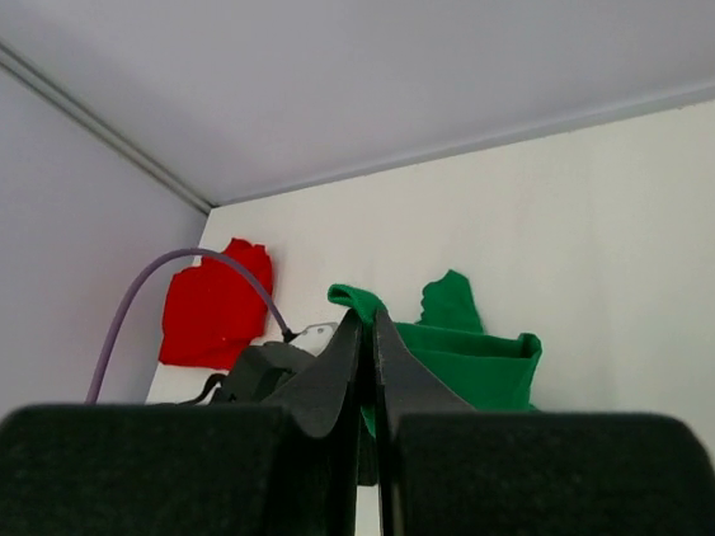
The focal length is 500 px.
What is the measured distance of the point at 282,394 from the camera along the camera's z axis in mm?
89

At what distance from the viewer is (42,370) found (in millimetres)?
751

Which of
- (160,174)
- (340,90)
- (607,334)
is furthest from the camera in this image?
(160,174)

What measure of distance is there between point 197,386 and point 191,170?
1.313 ft

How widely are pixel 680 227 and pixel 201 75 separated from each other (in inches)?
25.81

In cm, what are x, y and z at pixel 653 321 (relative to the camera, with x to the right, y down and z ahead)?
(30.9, 5.6, 50.5)

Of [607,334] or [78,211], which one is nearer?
[607,334]

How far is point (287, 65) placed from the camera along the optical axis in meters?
0.677

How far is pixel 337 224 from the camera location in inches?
32.02

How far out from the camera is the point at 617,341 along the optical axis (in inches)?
20.28

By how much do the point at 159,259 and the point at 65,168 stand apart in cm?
21.4

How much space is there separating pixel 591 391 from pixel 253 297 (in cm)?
50.0

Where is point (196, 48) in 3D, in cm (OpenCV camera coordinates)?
(-22.0, -29.9, 67.9)

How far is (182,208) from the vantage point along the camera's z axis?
998 millimetres

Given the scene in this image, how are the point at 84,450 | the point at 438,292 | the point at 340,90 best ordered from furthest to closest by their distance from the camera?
the point at 340,90 > the point at 438,292 > the point at 84,450

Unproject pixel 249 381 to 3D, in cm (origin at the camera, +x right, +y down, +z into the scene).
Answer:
(-8.2, 8.6, 38.1)

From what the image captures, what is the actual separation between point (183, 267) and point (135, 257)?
0.332 ft

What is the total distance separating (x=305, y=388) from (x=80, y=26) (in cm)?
77.1

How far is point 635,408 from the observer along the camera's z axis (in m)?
0.478

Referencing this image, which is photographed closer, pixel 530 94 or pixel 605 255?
pixel 605 255

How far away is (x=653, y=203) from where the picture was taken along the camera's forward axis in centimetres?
56.0

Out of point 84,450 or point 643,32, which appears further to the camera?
point 643,32

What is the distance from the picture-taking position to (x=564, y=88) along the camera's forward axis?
2.079ft
